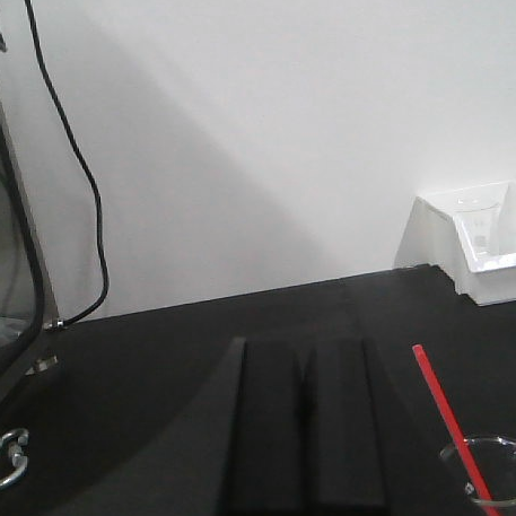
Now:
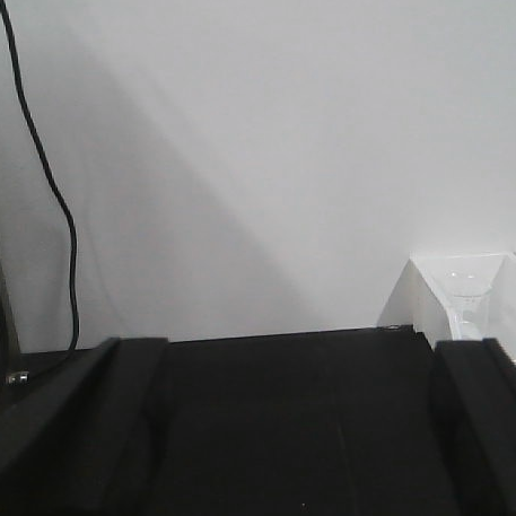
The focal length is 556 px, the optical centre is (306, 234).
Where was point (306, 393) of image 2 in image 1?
[328, 317]
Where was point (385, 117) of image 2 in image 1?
[375, 60]
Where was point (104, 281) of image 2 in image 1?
[129, 246]
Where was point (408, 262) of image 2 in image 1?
[415, 200]
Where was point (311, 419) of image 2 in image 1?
[333, 333]
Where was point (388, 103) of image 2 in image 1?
[377, 45]
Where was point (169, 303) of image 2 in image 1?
[192, 262]
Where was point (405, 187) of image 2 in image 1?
[403, 126]
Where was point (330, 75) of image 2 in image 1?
[319, 24]
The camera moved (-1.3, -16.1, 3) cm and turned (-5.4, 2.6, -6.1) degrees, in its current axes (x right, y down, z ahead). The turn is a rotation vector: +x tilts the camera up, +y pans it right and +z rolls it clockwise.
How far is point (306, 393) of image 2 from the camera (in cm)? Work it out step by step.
Match in image 1: (328, 317)
Lens distortion: small
With the camera's turn undone = (328, 317) rotated by (5.4, -2.6, 6.1) degrees = (297, 265)
Parallax in y = 265 - 393 = -128 px
Pixels from centre = 265 - 234 = 31 px
Depth = (focal length * move down - pixels from centre * move ahead) / parallax = (556 * (-16.1) - 31 * 3) / (-128) = (-8951.6 - 93) / (-128) = -9044.6 / (-128) = 70.7 cm
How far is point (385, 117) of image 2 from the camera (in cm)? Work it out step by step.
Match in image 1: (375, 60)
Lens distortion: small
With the camera's turn undone = (375, 60) rotated by (5.4, -2.6, 6.1) degrees = (373, 9)
Parallax in y = 9 - 117 = -108 px
Pixels from centre = 9 - 234 = -225 px
Depth = (focal length * move down - pixels from centre * move ahead) / parallax = (556 * (-16.1) - (-225) * 3) / (-108) = (-8951.6 - (-675)) / (-108) = -8276.6 / (-108) = 76.6 cm
